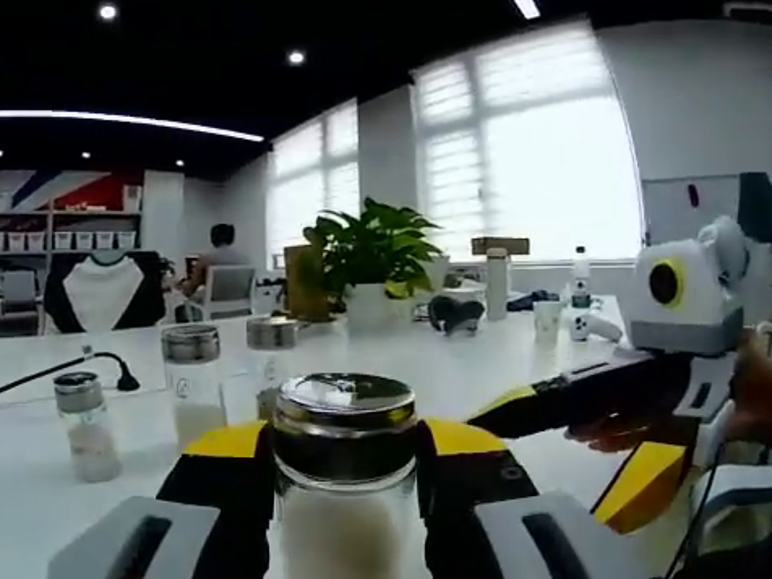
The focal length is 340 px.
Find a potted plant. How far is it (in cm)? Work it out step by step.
Position in the image: (375, 250)
Endpoints: (325, 291), (421, 215)
Size in pixels = √((421 − 325)² + (291 − 215)²) = 122 px
Actual size ≈ 33.8 cm
Distance from the camera = focal length × actual size ÷ size in pixels = 340 × 33.8 ÷ 122 = 94.2 cm
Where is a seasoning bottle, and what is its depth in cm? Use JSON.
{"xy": [343, 425], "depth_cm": 8.7}
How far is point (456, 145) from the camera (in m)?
2.443
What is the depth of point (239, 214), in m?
4.946
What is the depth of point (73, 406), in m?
0.188
